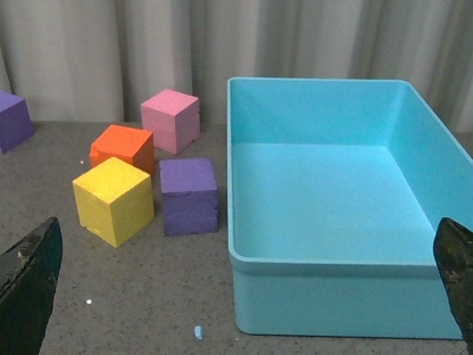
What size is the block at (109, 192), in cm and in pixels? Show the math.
Real span ≈ 8.3 cm
Edges: (91, 169), (139, 230)
Apparent span = sqrt((139 - 91)^2 + (230 - 169)^2) = 78 px
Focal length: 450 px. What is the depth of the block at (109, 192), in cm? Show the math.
Depth = focal length * real span / apparent span = 450 * 8.3 / 78 = 47.9 cm
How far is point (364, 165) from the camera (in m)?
0.602
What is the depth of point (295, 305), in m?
0.356
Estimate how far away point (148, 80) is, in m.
0.697
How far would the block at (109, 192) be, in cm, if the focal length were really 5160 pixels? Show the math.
Depth = focal length * real span / apparent span = 5160 * 8.3 / 78 = 549.1 cm
